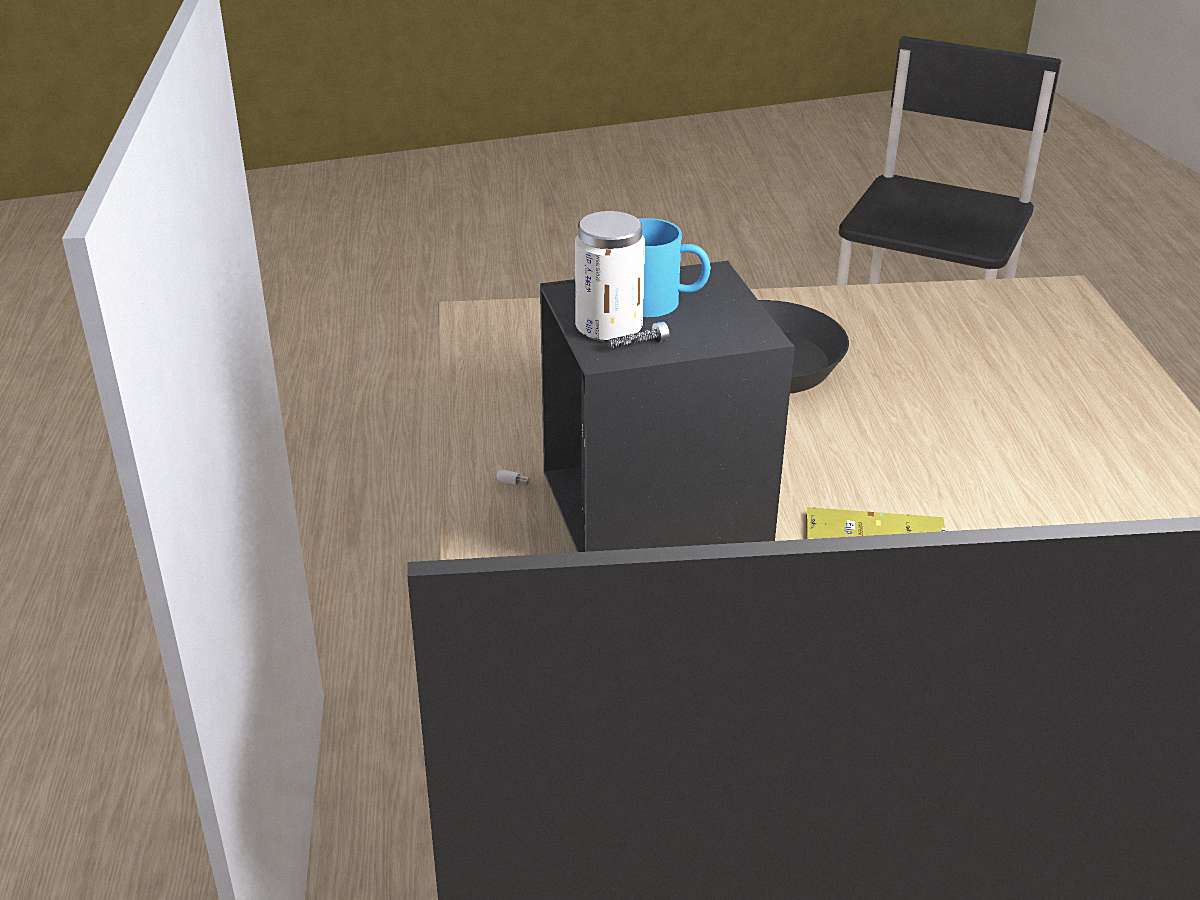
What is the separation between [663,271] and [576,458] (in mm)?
358

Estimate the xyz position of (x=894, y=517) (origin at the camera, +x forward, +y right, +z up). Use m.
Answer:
(1.781, 0.385, -0.088)

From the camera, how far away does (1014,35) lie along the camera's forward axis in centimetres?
579.7

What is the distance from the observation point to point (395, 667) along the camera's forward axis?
112.53 inches

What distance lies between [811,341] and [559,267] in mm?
2285

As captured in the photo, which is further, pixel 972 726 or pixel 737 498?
pixel 737 498

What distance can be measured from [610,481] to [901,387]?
2.109 feet

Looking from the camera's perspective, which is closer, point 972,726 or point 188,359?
point 972,726

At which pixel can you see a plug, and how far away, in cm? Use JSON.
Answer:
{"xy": [512, 478], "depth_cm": 184.9}

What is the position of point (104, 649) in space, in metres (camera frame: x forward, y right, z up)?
(2.897, -1.054, -0.424)

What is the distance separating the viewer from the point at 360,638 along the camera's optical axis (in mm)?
2931

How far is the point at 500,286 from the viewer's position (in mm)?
4264

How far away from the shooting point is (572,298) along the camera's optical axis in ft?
5.52

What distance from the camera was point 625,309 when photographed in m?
1.57

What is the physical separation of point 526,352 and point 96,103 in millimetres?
3189

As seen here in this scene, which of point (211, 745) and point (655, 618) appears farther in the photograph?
point (211, 745)

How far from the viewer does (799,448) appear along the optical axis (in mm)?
1935

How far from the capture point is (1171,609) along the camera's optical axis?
1319 millimetres
